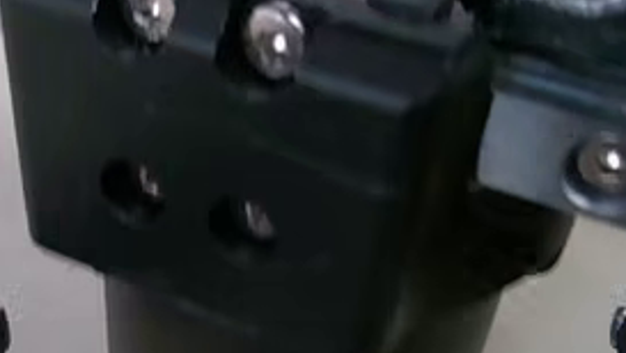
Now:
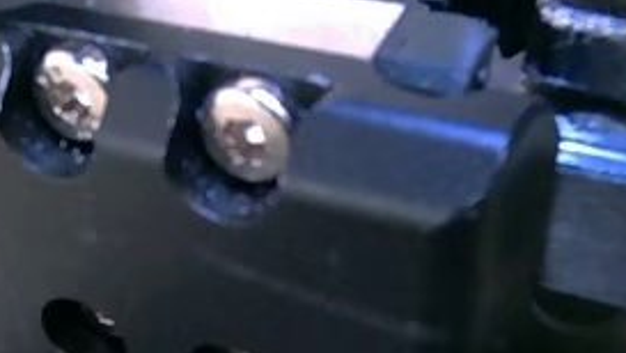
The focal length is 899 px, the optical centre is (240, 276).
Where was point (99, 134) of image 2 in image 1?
[168, 34]
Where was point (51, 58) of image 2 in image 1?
out of view
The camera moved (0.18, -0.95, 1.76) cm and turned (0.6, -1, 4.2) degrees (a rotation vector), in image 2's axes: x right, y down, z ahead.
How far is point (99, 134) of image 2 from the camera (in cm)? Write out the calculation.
In image 1: (168, 34)
Lens distortion: small
Without the rotation = (168, 34) rotated by (-0.6, 1, -4.2) degrees = (167, 50)
Disparity in y = 50 - 134 = -84 px
Pixels from centre = 50 - 276 = -226 px
Depth = (focal length × move down - pixels from centre × move ahead) / disparity = (899 × (-0.95) - (-226) × 1.76) / (-84) = (-854.05 - (-397.76)) / (-84) = -456.29 / (-84) = 5.4 cm
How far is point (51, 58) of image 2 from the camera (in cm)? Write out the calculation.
In image 1: out of view, so can't triangulate
Depth ≈ 4.9 cm
